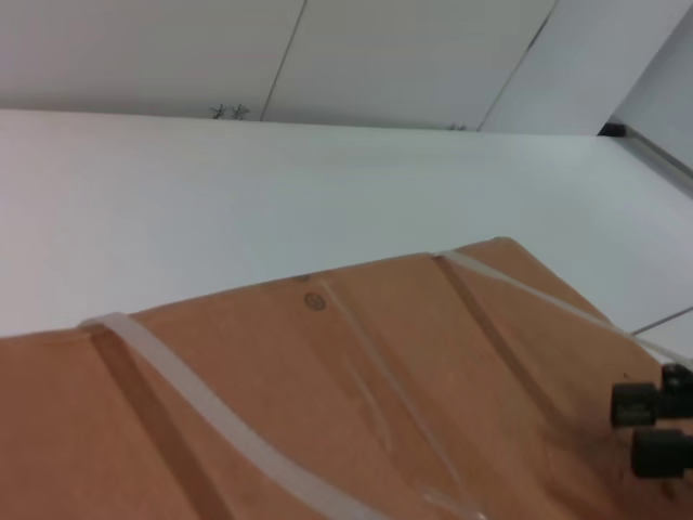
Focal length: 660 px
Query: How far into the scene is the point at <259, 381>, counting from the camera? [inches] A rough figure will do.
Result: 14 inches.
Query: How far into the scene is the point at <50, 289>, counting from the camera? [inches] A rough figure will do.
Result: 14 inches.
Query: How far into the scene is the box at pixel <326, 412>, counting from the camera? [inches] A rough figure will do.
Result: 14 inches.
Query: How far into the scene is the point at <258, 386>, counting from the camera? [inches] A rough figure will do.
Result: 14 inches.
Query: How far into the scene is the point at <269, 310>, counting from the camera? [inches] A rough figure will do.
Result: 16 inches.
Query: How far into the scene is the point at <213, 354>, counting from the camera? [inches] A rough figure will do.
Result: 14 inches.
